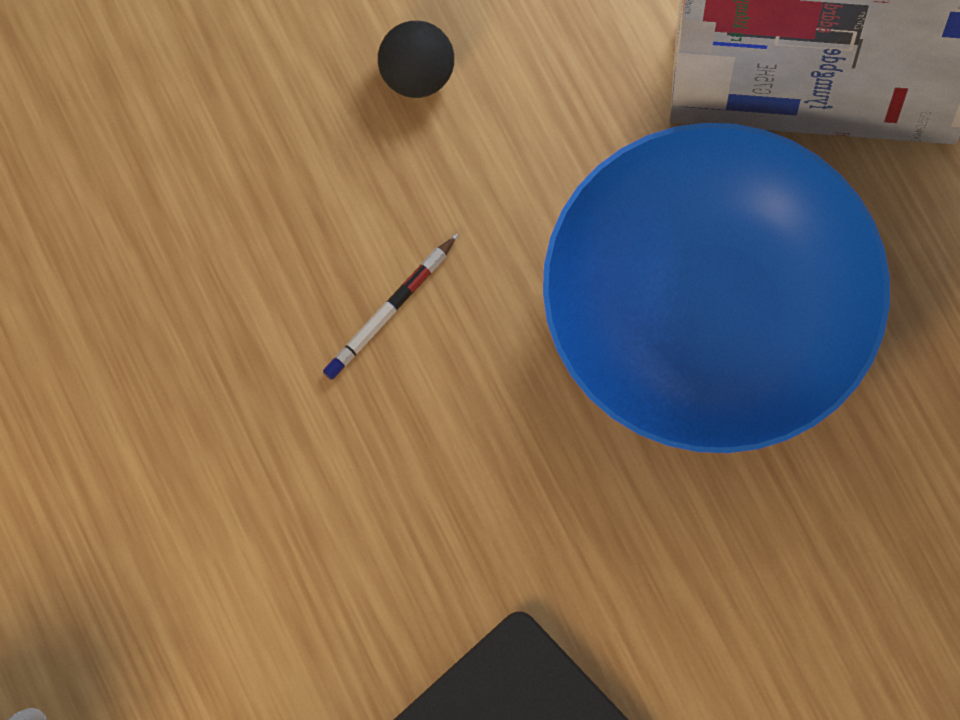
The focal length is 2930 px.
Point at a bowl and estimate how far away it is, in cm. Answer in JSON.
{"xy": [716, 288], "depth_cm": 159.8}
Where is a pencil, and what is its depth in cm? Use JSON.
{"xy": [388, 309], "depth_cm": 159.4}
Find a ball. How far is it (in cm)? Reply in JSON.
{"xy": [416, 59], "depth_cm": 159.9}
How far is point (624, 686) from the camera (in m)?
1.541
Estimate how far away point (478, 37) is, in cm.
164.7
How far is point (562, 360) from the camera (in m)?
1.542
